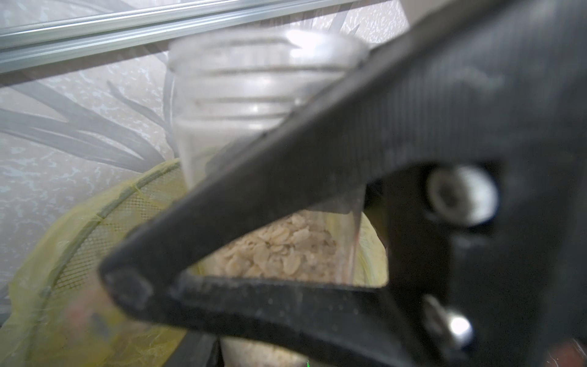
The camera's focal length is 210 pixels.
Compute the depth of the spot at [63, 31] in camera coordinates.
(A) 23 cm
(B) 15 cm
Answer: A
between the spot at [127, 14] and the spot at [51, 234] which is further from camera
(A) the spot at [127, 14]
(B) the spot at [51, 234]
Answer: A
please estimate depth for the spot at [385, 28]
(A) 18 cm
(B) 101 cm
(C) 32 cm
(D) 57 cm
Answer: D
